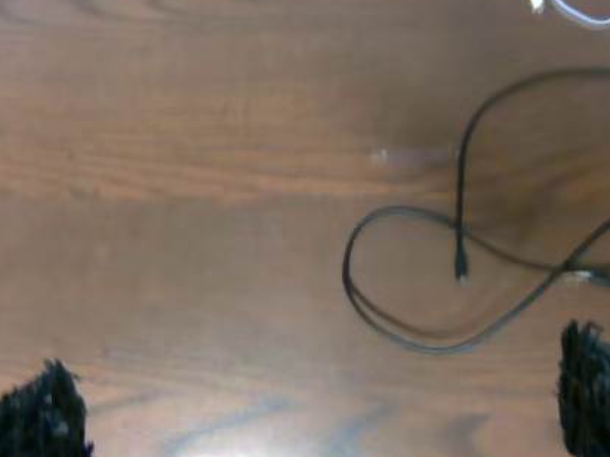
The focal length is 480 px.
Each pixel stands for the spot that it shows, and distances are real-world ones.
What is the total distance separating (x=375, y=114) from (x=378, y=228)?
4.57 inches

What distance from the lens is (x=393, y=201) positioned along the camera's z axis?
44.0 cm

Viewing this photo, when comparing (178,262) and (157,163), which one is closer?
(178,262)

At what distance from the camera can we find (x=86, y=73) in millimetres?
525

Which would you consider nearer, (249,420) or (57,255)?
(249,420)

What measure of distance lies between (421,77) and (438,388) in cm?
29.1

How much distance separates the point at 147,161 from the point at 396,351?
301 mm

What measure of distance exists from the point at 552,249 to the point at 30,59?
0.582 meters

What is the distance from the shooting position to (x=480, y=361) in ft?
1.285

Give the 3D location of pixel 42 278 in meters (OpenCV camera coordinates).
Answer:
(-0.253, 0.049, 0.460)

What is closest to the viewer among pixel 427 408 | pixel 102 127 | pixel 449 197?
pixel 427 408

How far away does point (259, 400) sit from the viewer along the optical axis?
1.328ft

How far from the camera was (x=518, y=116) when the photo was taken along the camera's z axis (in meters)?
0.448

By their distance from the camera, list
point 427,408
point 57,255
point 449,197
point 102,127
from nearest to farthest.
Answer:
point 427,408
point 449,197
point 57,255
point 102,127

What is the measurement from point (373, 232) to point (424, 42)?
20.8cm

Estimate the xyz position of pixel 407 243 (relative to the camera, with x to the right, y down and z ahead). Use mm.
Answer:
(91, 13, 427)

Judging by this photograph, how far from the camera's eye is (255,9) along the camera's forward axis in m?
0.522

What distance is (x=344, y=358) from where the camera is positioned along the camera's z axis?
40.6 cm

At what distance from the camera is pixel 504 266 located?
411mm

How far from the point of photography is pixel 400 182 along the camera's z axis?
0.444 meters

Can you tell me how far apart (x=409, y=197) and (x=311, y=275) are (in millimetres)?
114

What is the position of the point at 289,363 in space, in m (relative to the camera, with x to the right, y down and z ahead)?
(-0.013, 0.114, 0.411)

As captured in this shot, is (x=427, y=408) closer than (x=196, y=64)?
Yes
